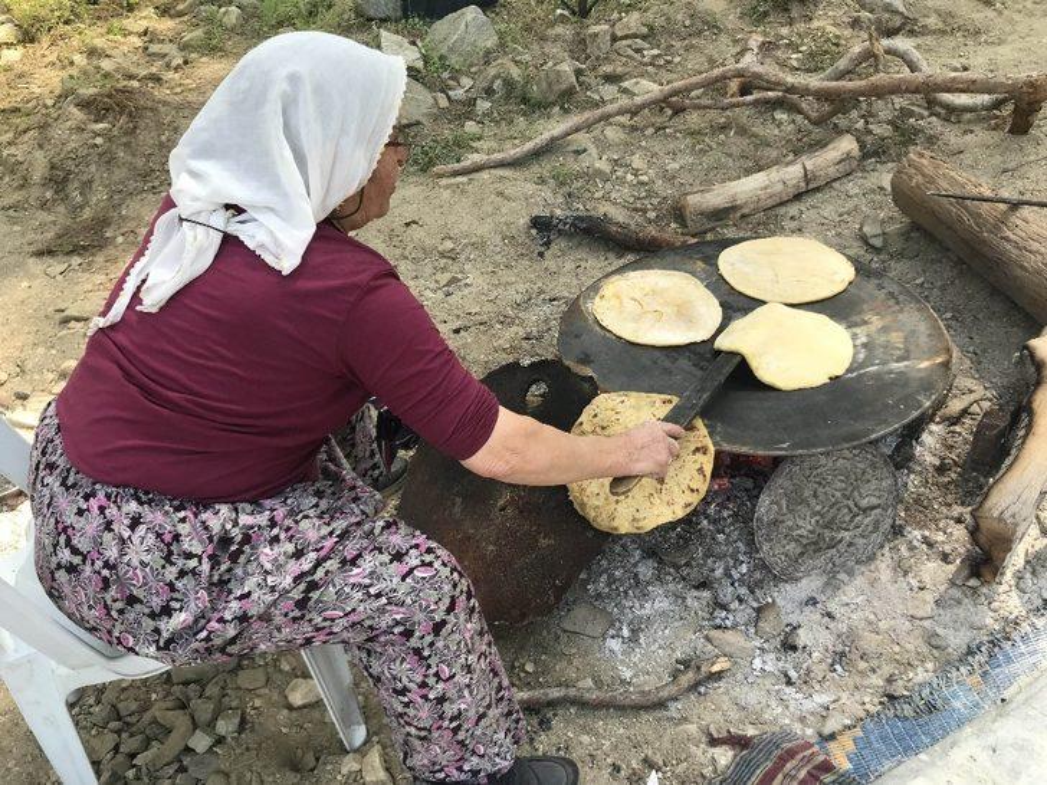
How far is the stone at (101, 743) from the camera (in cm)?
241.2
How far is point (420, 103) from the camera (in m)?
5.195
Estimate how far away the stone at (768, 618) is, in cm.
255.9
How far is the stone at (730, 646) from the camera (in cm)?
252.9
